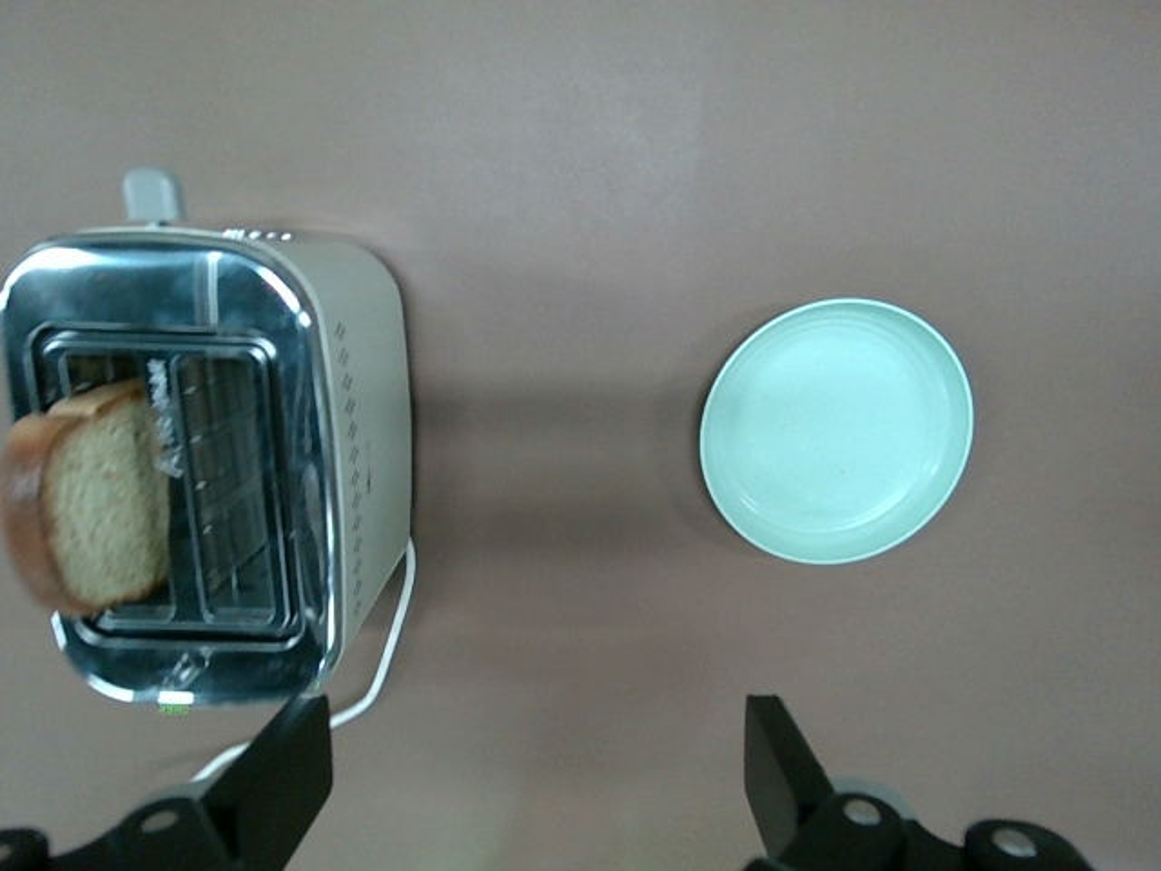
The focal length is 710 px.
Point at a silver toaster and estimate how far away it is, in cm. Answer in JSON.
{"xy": [356, 418], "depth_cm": 38.7}
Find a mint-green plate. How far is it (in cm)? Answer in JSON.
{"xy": [839, 429], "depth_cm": 52.5}
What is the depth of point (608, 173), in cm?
48.2
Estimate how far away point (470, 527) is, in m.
0.548
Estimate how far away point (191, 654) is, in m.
0.370
